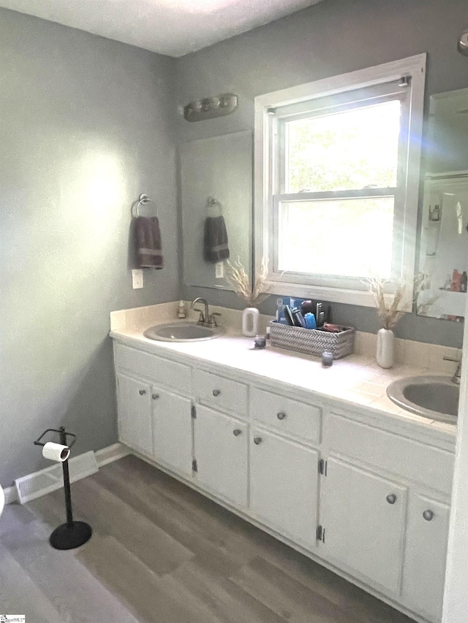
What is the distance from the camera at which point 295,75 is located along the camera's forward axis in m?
2.48

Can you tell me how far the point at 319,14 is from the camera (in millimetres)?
2346

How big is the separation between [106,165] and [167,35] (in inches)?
30.8

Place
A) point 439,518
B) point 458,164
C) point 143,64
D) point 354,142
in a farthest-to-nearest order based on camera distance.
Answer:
point 143,64, point 354,142, point 458,164, point 439,518

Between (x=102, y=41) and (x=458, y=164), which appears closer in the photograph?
(x=458, y=164)

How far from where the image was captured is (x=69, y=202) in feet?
8.75

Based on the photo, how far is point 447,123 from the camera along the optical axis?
6.57ft

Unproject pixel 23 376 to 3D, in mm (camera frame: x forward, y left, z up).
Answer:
(2605, 1121, -347)

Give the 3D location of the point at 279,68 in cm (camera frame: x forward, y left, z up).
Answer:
(255, -24, 127)

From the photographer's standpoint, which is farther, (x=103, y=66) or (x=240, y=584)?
(x=103, y=66)

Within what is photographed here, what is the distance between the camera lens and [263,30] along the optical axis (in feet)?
8.46

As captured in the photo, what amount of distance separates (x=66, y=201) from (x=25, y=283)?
496mm

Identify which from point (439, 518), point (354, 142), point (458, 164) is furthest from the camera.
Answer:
point (354, 142)

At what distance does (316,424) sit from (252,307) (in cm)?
103

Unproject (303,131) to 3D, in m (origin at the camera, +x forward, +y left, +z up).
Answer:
(2.61, -0.37, 0.96)

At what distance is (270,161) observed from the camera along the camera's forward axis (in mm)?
2695

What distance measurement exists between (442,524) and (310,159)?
182cm

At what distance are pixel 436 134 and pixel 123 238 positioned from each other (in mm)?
1784

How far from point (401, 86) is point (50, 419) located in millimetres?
2455

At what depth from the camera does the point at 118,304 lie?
2.98 metres

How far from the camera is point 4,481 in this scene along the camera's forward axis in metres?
2.58

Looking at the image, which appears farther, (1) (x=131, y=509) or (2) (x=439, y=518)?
(1) (x=131, y=509)

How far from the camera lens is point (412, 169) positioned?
2.14 metres
